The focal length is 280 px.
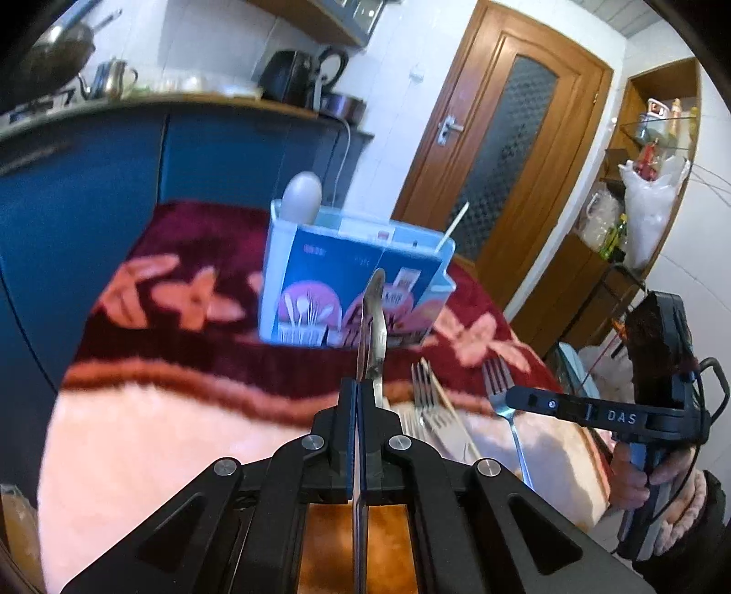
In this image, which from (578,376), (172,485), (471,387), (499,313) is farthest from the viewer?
(578,376)

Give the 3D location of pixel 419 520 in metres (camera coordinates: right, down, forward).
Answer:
(0.014, 0.049, 0.052)

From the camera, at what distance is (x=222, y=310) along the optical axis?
263mm

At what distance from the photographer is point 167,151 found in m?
0.400

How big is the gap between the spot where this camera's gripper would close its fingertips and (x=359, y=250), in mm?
107

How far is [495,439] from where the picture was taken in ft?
0.756

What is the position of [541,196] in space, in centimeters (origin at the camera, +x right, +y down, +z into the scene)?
(98.5, -62.9, 120.2)

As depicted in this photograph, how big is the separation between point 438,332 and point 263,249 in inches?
10.50

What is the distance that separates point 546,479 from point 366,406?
250mm

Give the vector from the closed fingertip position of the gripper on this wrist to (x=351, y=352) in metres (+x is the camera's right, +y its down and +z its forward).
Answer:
(-0.007, 0.003, 0.136)

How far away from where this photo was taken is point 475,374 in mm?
299

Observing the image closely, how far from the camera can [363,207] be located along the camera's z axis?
62.21 inches

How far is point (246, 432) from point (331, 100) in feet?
4.737

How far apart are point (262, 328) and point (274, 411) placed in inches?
3.36

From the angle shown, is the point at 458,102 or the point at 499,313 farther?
the point at 458,102

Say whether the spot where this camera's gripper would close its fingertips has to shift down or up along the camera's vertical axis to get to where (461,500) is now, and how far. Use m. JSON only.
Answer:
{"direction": "down", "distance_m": 0.020}

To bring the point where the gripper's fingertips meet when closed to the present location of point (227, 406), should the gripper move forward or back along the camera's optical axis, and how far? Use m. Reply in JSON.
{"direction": "forward", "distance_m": 0.049}

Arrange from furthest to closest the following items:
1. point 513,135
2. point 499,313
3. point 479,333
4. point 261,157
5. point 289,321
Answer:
1. point 513,135
2. point 261,157
3. point 499,313
4. point 479,333
5. point 289,321

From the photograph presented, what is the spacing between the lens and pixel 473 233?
56.91 inches

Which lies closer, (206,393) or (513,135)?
(206,393)

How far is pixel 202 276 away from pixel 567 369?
28.10 inches

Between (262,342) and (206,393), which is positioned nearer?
(206,393)

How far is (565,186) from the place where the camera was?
110.9 cm

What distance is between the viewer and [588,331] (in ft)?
2.258

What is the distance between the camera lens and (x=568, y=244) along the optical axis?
3.661 ft

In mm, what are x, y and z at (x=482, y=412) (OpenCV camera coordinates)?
(125, 101, 255)

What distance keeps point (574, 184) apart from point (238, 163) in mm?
1589
